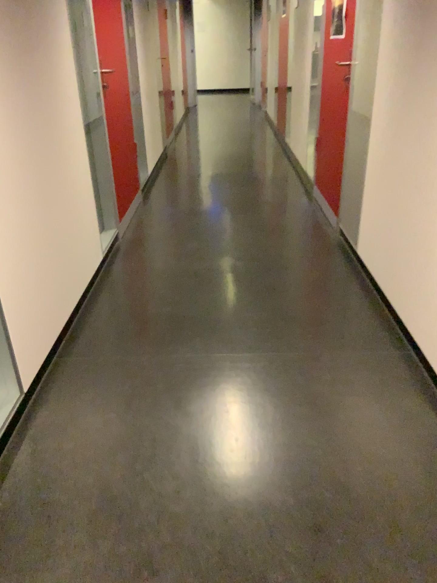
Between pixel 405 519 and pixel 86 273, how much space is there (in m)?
1.84

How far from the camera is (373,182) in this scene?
247 centimetres

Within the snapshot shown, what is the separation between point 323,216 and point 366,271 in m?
1.09

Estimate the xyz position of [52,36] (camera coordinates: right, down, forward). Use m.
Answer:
(-0.71, -1.07, 2.09)

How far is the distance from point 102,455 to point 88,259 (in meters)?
1.26

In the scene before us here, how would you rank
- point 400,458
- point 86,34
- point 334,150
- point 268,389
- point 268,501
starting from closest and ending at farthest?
point 268,501 → point 400,458 → point 268,389 → point 86,34 → point 334,150

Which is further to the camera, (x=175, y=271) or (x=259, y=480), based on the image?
(x=175, y=271)

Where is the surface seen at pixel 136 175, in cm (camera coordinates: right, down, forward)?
(-68, -92, 407)

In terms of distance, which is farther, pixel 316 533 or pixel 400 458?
pixel 400 458

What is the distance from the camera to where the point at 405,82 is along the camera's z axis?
204 cm

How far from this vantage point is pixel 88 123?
281cm

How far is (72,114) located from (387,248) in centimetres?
166

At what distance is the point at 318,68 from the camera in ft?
12.7

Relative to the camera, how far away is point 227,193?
4371 mm

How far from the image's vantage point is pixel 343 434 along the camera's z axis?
163cm

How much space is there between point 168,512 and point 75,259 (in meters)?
1.35

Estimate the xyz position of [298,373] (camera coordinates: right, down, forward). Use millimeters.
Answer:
(321, 351, 1940)

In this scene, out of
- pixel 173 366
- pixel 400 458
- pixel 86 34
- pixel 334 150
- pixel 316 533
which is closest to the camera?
pixel 316 533

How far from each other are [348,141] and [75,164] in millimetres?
1623

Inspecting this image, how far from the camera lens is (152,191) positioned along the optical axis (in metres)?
4.43

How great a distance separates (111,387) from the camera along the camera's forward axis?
1901mm

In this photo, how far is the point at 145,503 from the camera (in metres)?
1.42
